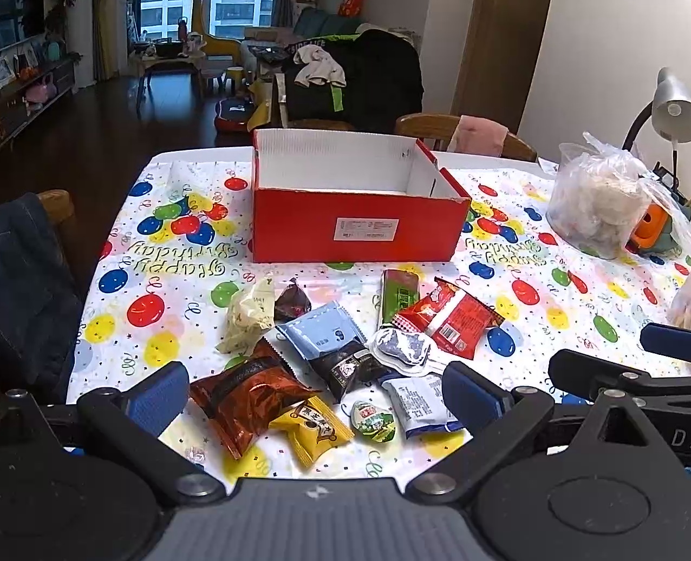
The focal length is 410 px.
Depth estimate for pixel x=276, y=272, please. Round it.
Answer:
about 51 cm
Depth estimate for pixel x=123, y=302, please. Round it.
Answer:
about 43 cm
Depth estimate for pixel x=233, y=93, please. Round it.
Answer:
about 361 cm
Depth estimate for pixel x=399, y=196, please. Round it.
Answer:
about 48 cm
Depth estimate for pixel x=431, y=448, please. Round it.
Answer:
about 35 cm
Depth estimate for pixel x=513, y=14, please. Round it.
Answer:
about 212 cm
